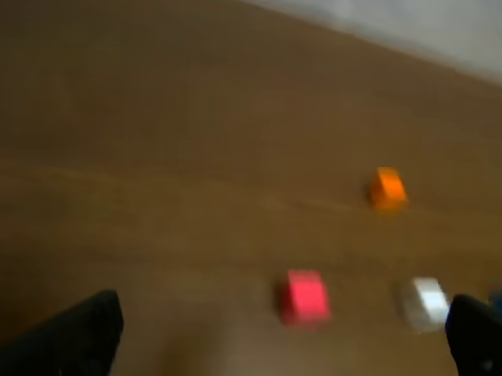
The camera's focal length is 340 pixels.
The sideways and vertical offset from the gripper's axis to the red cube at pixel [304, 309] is 1.1 centimeters to the right and 11.6 centimeters down.
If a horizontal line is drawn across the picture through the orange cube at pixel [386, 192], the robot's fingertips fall below it.
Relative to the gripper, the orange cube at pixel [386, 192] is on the right.
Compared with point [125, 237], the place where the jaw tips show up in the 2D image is lower.
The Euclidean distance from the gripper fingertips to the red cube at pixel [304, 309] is 16.2 centimeters.
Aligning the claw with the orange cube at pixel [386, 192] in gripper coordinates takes 9.3 centimeters to the right and 8.4 centimeters down.
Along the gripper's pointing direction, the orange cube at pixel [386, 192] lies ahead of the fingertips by 24.3 centimeters.
